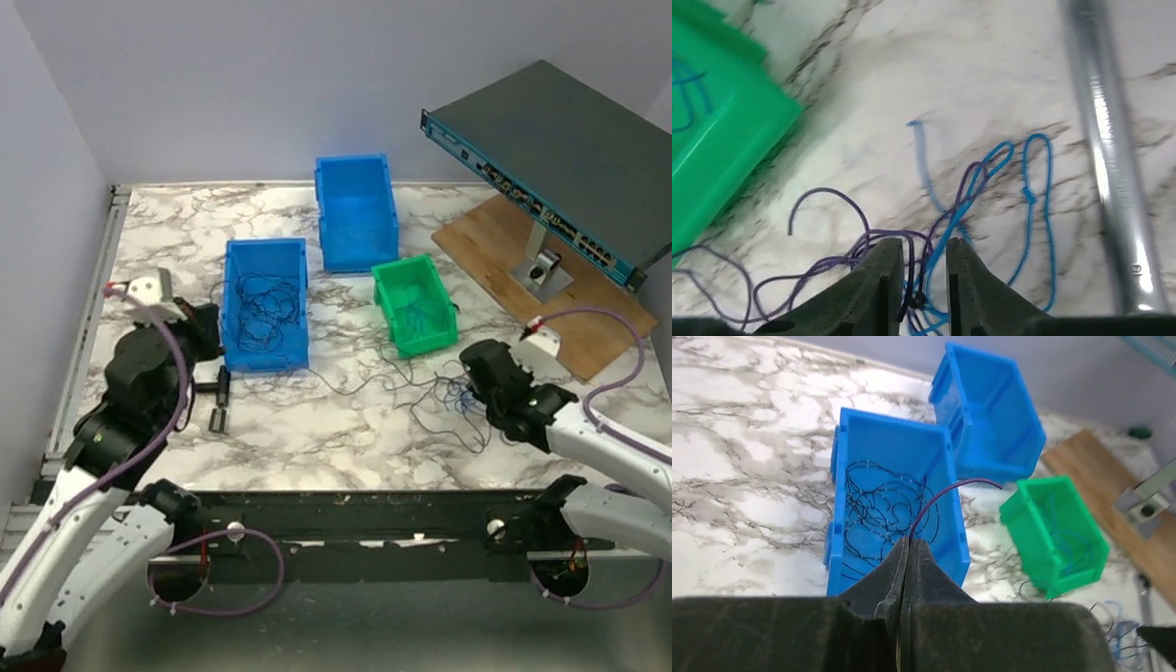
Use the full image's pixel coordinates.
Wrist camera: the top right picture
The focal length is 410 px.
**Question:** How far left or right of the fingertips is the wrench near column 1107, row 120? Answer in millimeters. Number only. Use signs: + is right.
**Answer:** 78

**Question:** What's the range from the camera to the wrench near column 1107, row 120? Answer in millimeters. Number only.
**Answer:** 178

